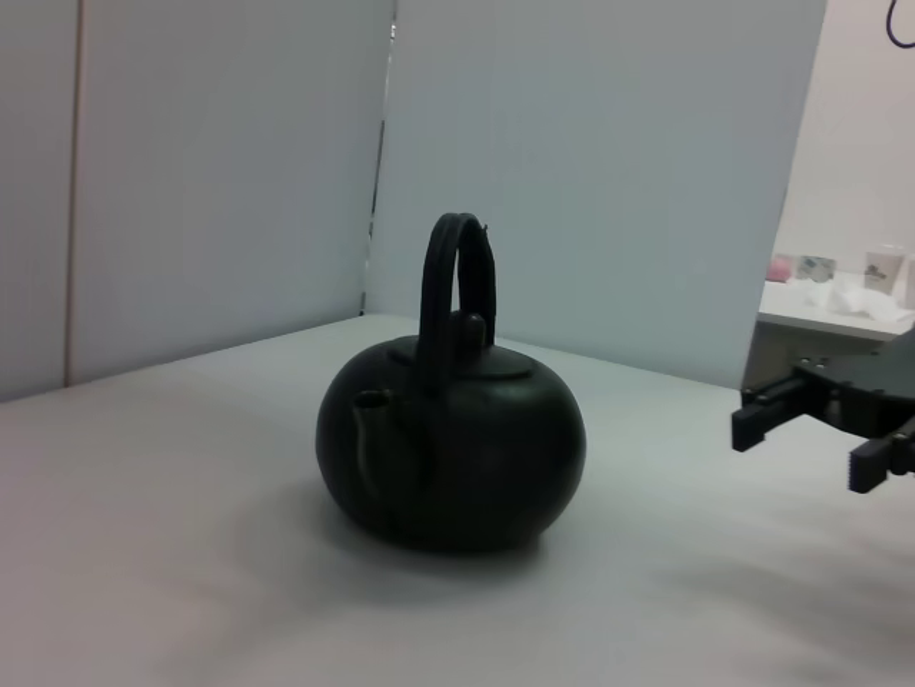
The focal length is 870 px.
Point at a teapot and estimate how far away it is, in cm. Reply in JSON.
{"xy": [449, 444], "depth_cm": 37.6}
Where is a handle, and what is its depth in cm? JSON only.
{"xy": [459, 232], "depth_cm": 40.0}
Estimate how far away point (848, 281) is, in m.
2.033
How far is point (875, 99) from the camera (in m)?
2.099
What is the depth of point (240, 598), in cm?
35.2
